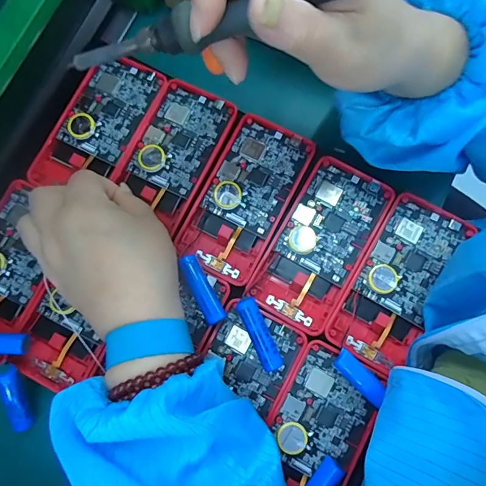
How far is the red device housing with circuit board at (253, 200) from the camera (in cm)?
31.6
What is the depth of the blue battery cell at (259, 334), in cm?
28.8
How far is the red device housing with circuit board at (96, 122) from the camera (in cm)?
33.2
